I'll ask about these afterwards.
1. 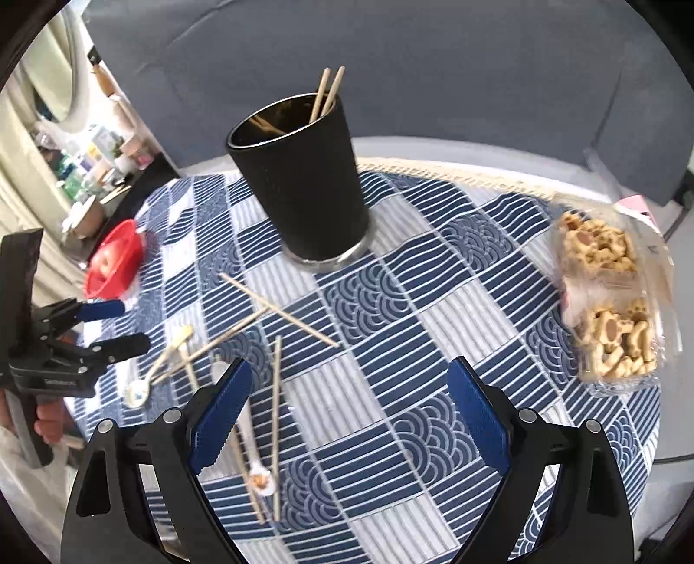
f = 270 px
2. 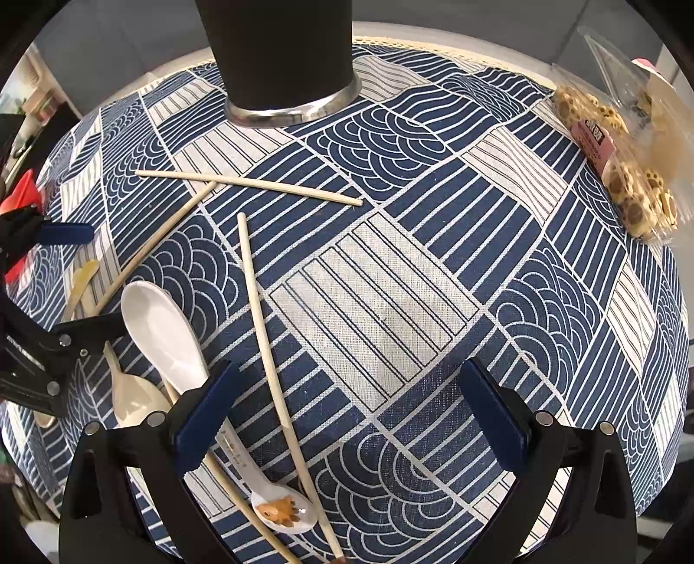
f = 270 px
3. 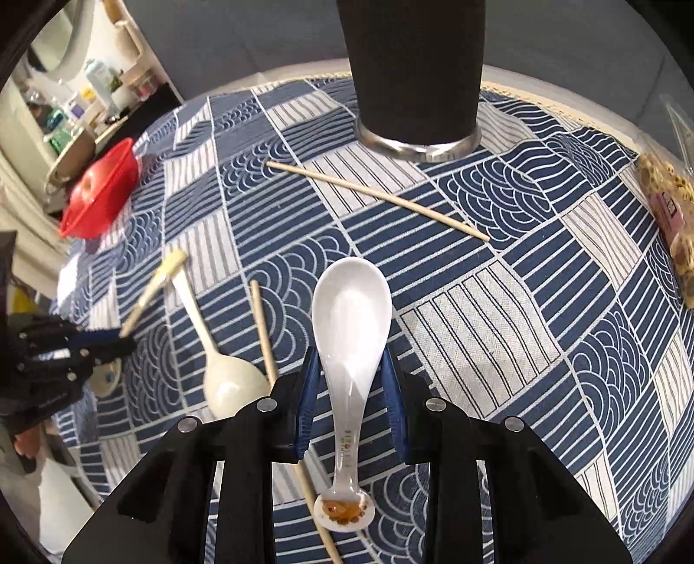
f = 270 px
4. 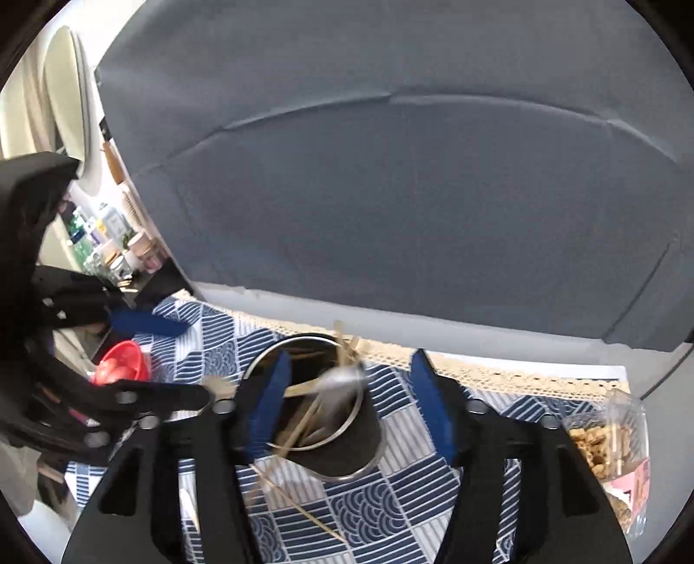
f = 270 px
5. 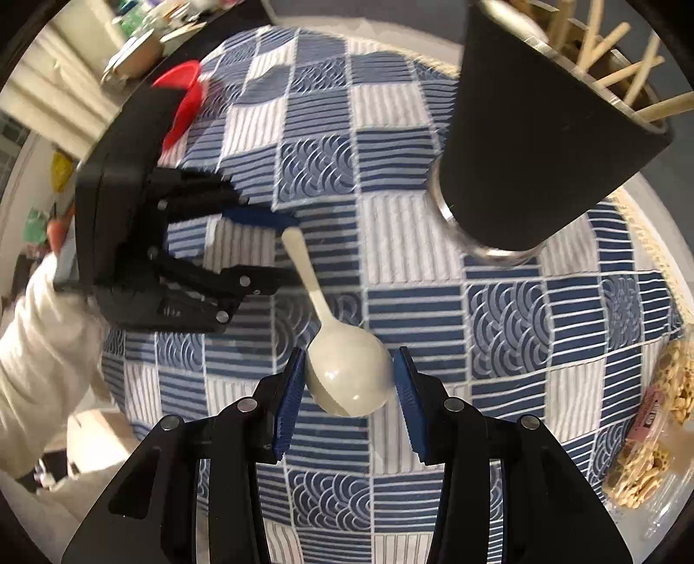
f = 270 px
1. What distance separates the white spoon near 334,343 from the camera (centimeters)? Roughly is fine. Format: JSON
{"estimate_cm": 12}
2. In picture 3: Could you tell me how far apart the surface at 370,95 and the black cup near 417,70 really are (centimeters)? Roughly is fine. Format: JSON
{"estimate_cm": 5}
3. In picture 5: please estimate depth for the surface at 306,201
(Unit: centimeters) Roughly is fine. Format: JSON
{"estimate_cm": 22}
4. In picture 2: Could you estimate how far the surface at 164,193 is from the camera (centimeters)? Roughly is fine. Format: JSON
{"estimate_cm": 15}
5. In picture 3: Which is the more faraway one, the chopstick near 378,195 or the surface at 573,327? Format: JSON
{"estimate": "chopstick near 378,195"}
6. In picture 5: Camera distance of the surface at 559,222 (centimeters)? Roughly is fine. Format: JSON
{"estimate_cm": 11}
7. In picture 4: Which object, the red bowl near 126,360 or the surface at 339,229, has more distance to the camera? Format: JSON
{"estimate": "red bowl near 126,360"}
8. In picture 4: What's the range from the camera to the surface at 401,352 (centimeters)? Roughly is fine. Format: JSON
{"estimate_cm": 37}
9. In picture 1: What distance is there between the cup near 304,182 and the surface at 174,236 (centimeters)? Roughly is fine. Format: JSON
{"estimate_cm": 34}
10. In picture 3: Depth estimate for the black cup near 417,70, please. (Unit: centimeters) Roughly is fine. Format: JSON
{"estimate_cm": 12}
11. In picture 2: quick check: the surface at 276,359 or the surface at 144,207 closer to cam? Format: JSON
{"estimate": "surface at 276,359"}
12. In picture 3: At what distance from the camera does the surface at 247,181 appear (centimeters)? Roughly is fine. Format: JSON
{"estimate_cm": 21}
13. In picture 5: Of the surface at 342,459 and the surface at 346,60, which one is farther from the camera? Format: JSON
{"estimate": "surface at 346,60"}
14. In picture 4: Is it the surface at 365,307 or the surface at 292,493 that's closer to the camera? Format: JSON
{"estimate": "surface at 292,493"}
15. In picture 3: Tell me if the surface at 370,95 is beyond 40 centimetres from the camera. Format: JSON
{"estimate": false}
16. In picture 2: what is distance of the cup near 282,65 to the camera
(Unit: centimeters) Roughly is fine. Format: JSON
{"estimate_cm": 12}
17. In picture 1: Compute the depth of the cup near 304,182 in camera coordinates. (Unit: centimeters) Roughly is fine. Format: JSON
{"estimate_cm": 20}
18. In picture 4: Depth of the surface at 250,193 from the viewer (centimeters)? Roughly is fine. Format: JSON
{"estimate_cm": 34}
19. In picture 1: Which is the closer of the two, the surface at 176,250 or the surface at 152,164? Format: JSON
{"estimate": "surface at 176,250"}
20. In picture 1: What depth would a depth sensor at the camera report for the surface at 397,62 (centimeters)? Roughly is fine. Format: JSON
{"estimate_cm": 26}
